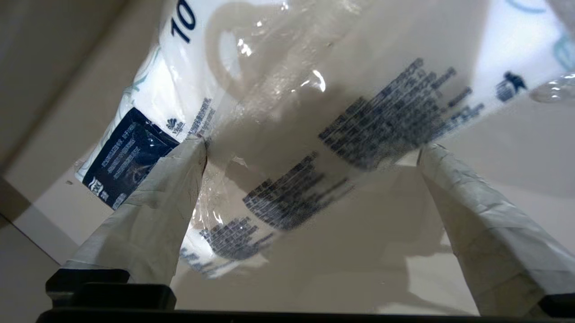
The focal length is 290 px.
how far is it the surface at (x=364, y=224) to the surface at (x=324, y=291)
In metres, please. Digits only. 0.064
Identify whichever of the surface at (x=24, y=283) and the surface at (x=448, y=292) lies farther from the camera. surface at (x=24, y=283)
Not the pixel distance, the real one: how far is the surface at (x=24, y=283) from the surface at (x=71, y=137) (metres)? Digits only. 0.184
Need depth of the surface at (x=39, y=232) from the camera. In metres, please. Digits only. 0.276
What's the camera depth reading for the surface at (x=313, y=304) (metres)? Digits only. 0.209
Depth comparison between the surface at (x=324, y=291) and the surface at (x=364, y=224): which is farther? surface at (x=324, y=291)
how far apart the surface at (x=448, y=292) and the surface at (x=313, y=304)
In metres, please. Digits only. 0.089
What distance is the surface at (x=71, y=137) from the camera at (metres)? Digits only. 0.203
